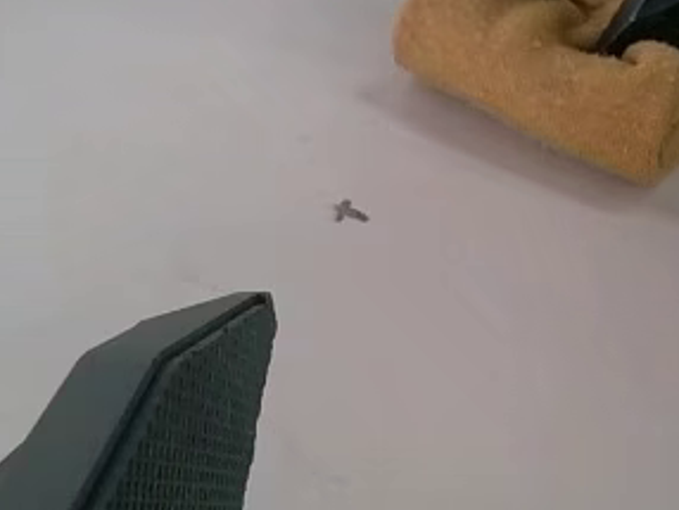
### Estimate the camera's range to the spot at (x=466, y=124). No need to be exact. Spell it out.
twenty-four centimetres

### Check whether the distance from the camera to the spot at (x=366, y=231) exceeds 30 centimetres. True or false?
false

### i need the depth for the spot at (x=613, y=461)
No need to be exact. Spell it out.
sixteen centimetres

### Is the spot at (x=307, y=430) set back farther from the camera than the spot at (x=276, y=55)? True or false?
false

